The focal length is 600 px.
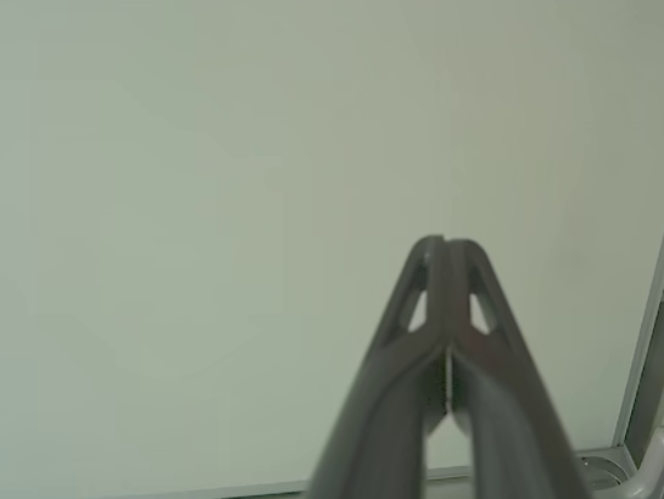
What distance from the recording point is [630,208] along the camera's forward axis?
27.14 inches

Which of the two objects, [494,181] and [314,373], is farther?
[314,373]

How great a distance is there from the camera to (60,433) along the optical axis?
87.4 cm

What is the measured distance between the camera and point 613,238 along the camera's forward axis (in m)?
0.713

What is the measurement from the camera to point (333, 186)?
68.6 centimetres

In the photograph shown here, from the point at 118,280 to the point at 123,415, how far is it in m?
0.219

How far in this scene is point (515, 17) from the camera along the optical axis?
1.906 ft

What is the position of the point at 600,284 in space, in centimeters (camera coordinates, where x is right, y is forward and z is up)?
(35.1, 74.9, -4.6)

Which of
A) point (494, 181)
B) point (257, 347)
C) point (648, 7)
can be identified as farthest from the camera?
point (257, 347)

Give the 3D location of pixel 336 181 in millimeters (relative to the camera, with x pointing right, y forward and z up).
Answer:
(7, 685, 77)

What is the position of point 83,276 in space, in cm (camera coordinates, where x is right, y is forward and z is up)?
(-28.4, 75.0, -3.1)

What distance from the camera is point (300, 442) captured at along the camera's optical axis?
0.892 meters

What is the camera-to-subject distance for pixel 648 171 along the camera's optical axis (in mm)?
664

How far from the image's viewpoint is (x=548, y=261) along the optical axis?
73.1 cm

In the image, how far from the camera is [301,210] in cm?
70.5

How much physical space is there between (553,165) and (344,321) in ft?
1.070

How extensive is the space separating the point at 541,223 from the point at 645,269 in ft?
0.552

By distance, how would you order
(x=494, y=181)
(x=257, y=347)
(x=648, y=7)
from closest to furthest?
(x=648, y=7)
(x=494, y=181)
(x=257, y=347)

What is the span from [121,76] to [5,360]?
404mm

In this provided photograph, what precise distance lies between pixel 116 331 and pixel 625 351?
0.681m

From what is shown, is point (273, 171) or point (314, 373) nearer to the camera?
point (273, 171)

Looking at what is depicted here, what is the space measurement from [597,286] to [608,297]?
0.027m

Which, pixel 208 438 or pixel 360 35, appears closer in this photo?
pixel 360 35
